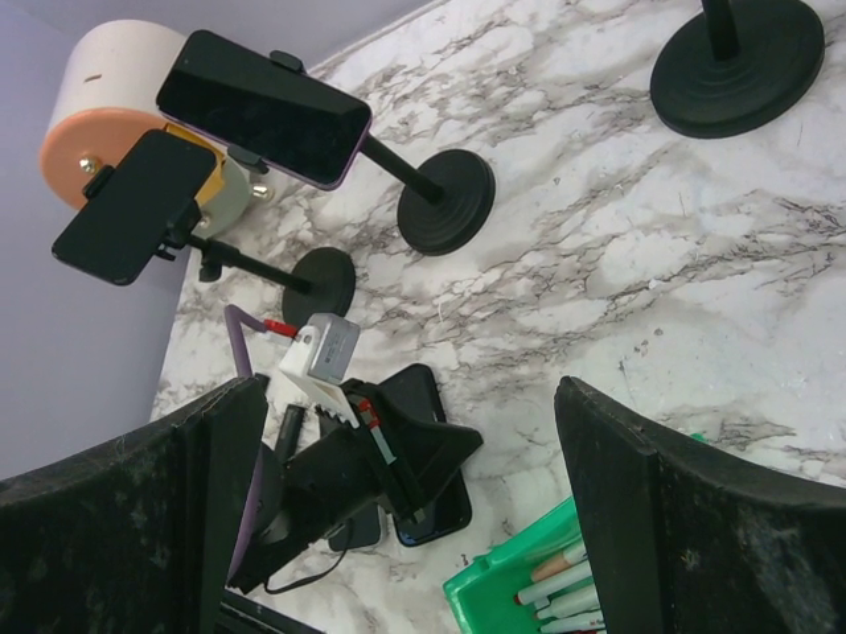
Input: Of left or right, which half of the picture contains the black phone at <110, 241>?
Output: left
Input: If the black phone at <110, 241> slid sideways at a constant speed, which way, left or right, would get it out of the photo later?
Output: right
